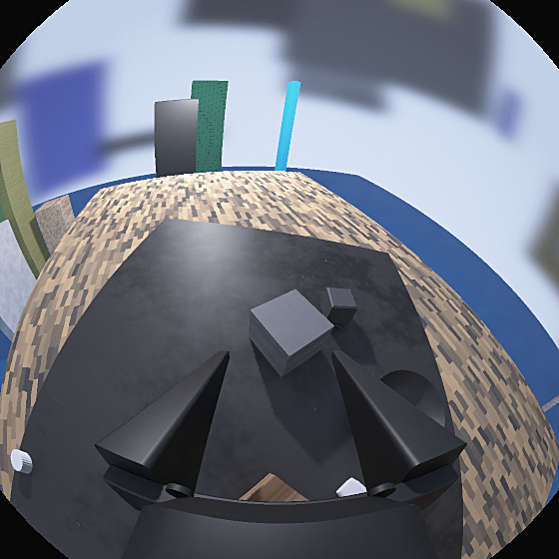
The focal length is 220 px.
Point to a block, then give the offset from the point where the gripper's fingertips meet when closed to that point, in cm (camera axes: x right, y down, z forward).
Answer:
(338,305), offset (5.5, -1.6, 8.5)

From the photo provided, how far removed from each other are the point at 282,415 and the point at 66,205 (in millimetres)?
1772

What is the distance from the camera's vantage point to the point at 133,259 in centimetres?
24.3

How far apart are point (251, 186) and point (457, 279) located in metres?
2.700

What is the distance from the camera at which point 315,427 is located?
0.440 feet

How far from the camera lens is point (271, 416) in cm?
13.8

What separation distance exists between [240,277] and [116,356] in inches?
6.22

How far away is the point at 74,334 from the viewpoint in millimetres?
145

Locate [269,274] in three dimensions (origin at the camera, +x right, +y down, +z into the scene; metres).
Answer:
(-0.012, -0.007, 0.258)

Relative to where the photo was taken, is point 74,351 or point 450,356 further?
point 450,356

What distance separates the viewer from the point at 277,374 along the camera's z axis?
0.165 m

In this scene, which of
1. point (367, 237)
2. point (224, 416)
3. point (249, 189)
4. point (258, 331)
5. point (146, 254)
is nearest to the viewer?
point (224, 416)

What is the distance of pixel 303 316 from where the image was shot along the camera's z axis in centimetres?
16.7

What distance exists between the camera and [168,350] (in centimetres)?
16.3

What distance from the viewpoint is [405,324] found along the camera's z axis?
22.3cm

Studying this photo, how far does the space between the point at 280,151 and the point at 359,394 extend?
6.065 ft

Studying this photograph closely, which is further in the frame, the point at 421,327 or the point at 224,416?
the point at 421,327

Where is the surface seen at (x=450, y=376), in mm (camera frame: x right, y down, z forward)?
(191, 109, 173)
